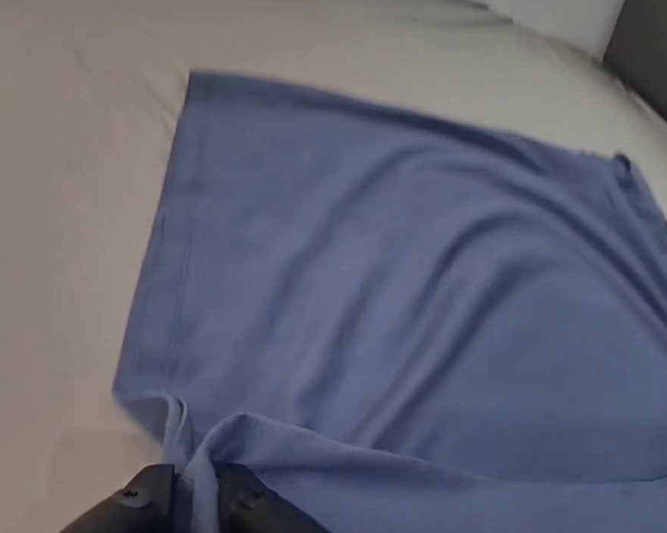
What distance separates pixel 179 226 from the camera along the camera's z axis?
0.899 ft

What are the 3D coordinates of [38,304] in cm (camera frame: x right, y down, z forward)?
(-17.0, 2.2, 20.7)

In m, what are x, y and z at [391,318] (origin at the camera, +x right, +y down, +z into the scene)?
(0.037, 0.032, 0.269)

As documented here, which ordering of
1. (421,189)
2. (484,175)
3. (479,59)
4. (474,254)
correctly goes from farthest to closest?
(479,59)
(484,175)
(421,189)
(474,254)

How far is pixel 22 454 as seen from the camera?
6.08 inches

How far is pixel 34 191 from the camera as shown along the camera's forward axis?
0.260 meters

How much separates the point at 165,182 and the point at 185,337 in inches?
5.39

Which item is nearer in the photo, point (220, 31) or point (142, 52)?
point (142, 52)

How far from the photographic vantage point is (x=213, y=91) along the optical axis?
395 millimetres

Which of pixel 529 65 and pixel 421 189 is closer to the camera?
pixel 421 189

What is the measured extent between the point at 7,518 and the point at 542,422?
0.310 metres

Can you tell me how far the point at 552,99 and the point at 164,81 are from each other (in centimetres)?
68.6

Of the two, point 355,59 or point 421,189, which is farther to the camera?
point 355,59

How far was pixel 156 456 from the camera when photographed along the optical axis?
0.179 metres

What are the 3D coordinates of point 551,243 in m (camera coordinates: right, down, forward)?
(0.210, -0.023, 0.385)

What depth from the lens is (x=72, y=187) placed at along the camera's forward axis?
0.274 meters

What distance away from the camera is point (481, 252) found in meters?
0.337

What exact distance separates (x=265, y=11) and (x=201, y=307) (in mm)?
590

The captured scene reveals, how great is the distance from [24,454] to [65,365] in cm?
5.5

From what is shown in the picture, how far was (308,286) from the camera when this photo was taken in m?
0.268

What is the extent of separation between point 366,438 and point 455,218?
0.685ft

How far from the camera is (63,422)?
17.3 centimetres

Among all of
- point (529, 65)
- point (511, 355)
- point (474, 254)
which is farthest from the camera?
point (529, 65)
